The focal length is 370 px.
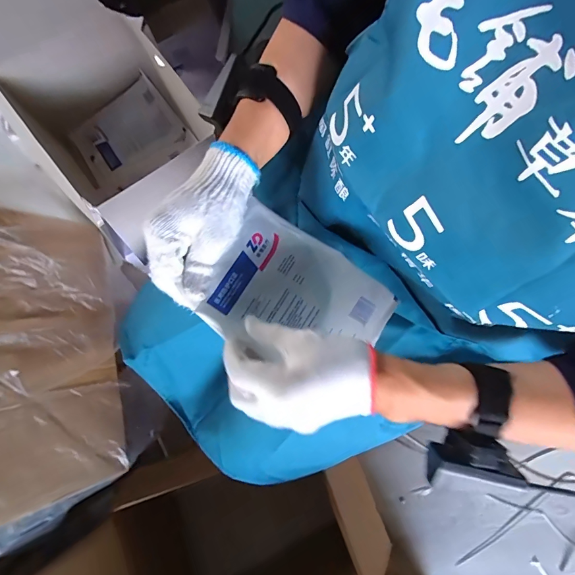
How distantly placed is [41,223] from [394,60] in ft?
1.726

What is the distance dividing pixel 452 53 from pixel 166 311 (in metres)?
0.426

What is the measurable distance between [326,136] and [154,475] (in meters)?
0.615

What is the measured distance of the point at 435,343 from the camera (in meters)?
0.440

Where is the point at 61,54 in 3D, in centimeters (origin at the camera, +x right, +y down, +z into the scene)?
(-34.3, -35.4, 56.1)

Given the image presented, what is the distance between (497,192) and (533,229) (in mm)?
30

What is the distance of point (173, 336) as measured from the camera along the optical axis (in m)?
0.477

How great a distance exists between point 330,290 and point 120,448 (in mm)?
414

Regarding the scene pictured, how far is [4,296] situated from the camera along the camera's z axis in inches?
18.84

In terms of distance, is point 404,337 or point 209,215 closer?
point 209,215

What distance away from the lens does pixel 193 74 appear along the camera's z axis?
1.174m

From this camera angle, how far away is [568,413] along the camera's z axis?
27.5 centimetres

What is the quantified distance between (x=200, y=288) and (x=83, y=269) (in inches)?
13.07

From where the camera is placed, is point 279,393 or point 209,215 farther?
point 209,215

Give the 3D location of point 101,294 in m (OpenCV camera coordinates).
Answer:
(-0.294, 0.011, 0.584)

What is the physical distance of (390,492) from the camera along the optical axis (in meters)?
0.932

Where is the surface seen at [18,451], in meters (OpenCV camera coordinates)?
(-0.325, 0.198, 0.448)

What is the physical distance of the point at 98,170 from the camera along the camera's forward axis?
68.1 centimetres

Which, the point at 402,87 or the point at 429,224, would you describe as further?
the point at 429,224

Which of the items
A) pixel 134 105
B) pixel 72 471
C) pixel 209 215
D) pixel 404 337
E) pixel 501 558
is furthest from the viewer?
pixel 501 558

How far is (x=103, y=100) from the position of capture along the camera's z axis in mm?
684

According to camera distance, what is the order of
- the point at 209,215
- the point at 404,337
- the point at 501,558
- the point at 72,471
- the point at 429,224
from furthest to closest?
the point at 501,558 → the point at 72,471 → the point at 404,337 → the point at 209,215 → the point at 429,224

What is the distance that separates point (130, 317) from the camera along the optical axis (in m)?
0.513
